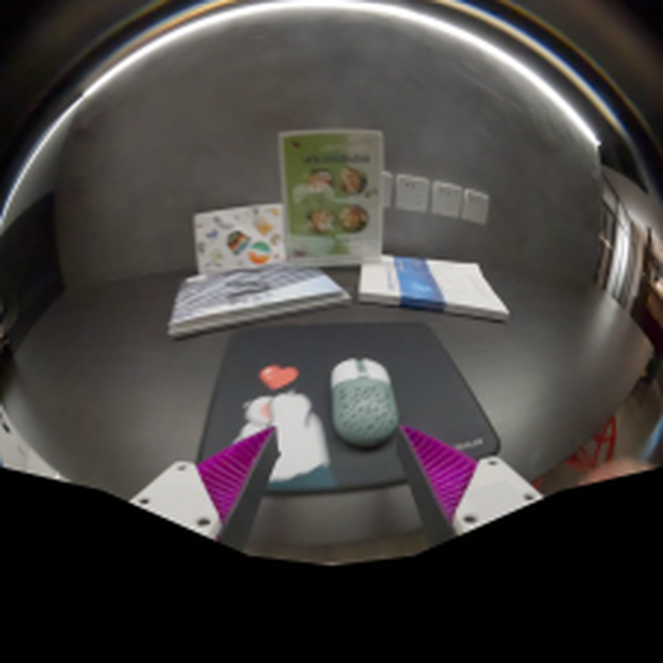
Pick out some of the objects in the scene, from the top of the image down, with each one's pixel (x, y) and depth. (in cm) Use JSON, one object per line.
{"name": "green framed sign", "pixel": [330, 179], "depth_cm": 47.0}
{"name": "white wall socket", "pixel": [412, 193], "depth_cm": 56.3}
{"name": "white wall socket", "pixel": [448, 199], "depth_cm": 57.4}
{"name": "white wall socket", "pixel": [475, 208], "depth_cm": 58.8}
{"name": "white patterned card", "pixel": [247, 238], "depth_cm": 55.4}
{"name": "white blue book", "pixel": [404, 282], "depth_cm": 48.2}
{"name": "stack of magazines", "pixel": [211, 300], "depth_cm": 41.8}
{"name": "black mouse pad", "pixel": [279, 377], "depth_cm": 28.4}
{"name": "green computer mouse", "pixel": [362, 392], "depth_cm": 23.5}

